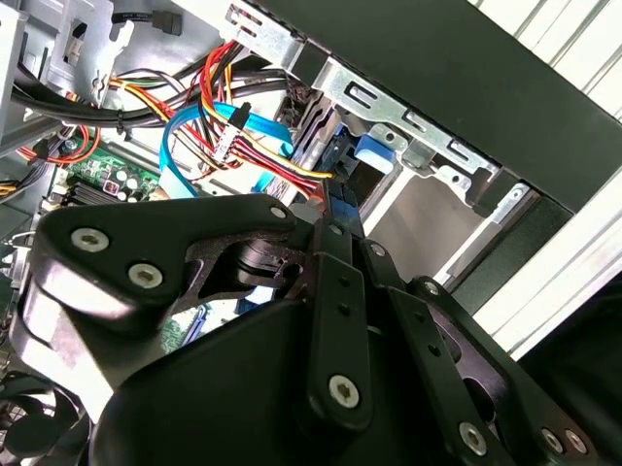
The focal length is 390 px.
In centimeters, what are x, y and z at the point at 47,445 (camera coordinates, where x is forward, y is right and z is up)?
(31.1, -21.5, -17.5)

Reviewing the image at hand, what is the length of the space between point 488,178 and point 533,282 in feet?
0.972

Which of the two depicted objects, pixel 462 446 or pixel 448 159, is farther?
pixel 448 159

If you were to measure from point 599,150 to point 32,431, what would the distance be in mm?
426

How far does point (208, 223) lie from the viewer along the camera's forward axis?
9.2 centimetres

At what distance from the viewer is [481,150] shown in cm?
14.6

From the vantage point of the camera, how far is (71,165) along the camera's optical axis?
0.982ft

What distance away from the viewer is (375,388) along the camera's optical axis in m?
0.078

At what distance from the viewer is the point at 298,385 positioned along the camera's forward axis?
0.067 meters

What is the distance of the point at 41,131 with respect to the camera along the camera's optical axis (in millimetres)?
245

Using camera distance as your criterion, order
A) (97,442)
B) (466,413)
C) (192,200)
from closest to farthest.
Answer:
(97,442) → (466,413) → (192,200)

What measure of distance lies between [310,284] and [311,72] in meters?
0.081

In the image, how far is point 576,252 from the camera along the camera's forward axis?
1.245ft

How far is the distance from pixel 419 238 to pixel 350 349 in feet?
0.611

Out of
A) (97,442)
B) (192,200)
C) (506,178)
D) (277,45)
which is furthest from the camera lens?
(506,178)

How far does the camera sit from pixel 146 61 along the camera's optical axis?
279mm

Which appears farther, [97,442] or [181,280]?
[181,280]

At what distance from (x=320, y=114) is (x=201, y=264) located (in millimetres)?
152

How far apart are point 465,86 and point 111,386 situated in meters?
0.136

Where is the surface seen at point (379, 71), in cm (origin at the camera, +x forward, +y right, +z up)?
(13.1, 2.4, 5.5)

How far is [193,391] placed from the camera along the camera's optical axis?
6.1 cm

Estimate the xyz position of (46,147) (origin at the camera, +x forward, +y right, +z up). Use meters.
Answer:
(0.258, -0.179, 0.057)
